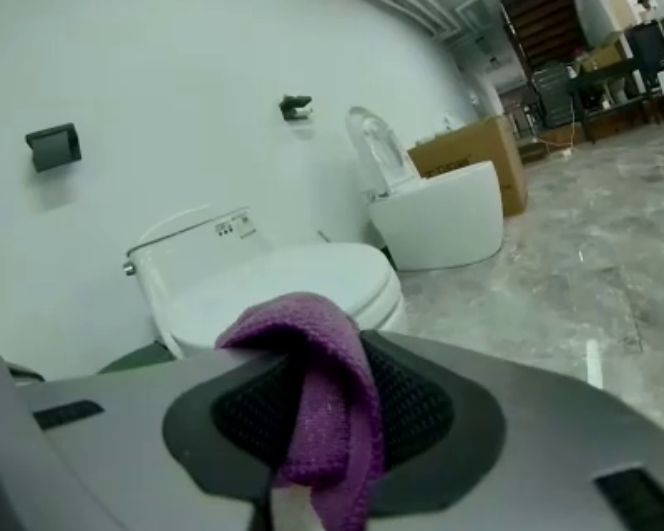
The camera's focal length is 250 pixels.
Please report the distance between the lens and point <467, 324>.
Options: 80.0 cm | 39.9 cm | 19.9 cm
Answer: 80.0 cm
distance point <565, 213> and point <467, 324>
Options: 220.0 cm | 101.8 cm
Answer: 101.8 cm
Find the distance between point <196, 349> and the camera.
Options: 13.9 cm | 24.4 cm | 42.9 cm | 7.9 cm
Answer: 24.4 cm
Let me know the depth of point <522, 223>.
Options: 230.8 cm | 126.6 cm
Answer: 126.6 cm
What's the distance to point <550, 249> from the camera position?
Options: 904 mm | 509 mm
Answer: 904 mm
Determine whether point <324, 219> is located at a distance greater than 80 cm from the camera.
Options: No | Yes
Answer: Yes
